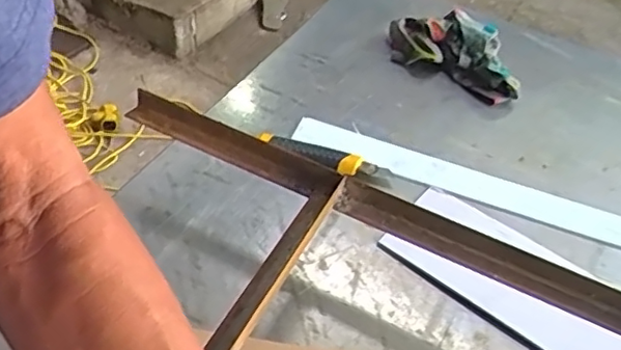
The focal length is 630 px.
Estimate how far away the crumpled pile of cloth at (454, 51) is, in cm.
92.8
